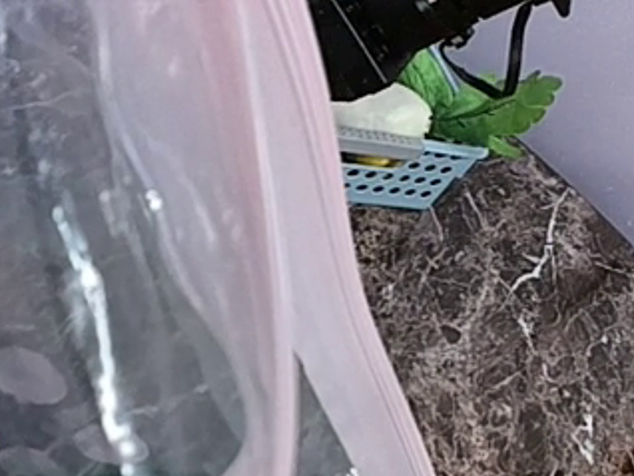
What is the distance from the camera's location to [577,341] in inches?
21.37

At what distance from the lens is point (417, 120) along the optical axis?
47.3 cm

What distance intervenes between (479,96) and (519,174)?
0.20 metres

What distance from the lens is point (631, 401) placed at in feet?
1.73

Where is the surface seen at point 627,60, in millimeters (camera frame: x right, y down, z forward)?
(329, -193, 664)

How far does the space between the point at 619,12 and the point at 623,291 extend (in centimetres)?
28.3

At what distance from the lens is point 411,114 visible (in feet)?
1.54

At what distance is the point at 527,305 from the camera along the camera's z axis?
1.780 feet

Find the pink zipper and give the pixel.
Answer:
(377,371)

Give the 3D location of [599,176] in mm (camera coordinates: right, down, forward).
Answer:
(323, -77, 742)

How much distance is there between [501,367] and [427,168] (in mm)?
155

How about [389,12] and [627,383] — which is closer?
[389,12]

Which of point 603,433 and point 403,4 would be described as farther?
point 603,433

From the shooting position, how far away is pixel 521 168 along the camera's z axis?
668 millimetres

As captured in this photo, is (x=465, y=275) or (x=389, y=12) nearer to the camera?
(x=389, y=12)

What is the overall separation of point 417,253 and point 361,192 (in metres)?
0.07

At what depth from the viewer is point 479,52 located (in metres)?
0.76

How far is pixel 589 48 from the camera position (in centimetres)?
68.4
